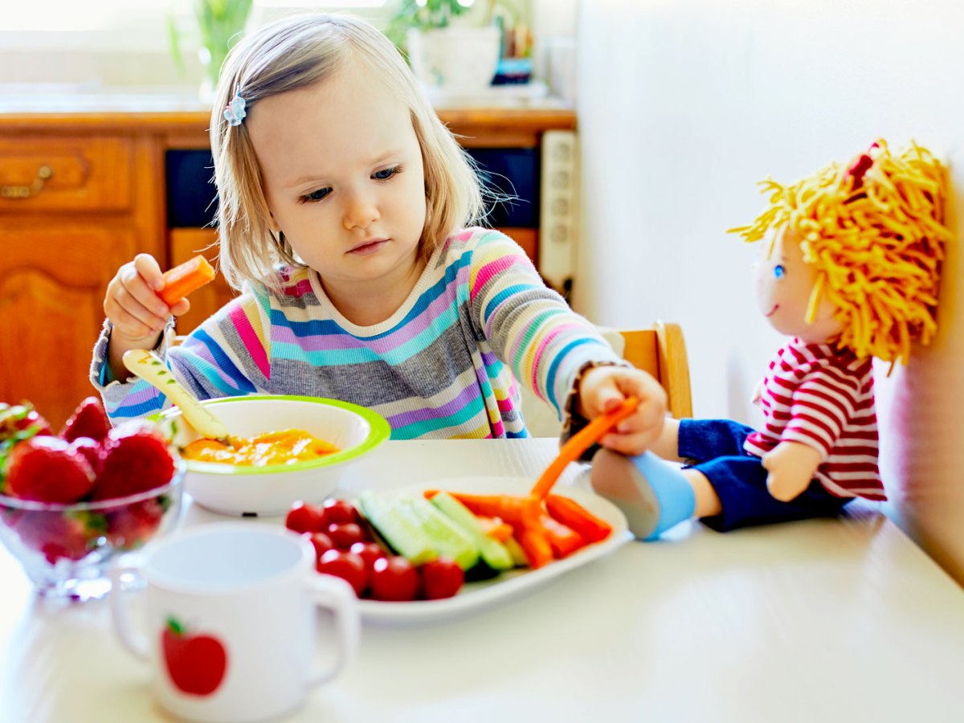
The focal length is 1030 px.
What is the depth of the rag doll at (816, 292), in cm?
70.3
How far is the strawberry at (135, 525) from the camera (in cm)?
59.1
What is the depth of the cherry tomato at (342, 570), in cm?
58.7
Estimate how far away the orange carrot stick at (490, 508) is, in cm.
68.0
